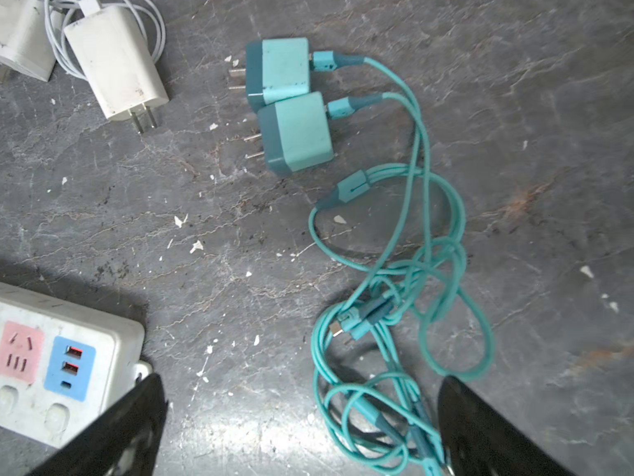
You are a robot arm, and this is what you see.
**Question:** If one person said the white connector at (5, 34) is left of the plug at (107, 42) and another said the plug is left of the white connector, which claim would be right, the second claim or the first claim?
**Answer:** The first claim.

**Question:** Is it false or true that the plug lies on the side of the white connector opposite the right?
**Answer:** False.

